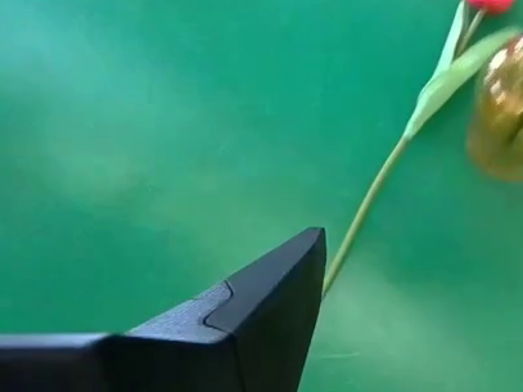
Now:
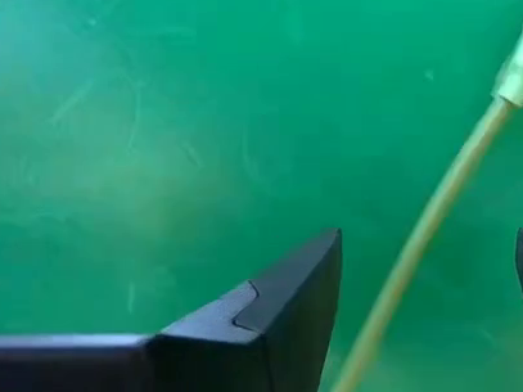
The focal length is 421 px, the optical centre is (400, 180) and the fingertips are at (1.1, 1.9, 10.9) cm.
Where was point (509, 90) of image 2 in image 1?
[406, 132]
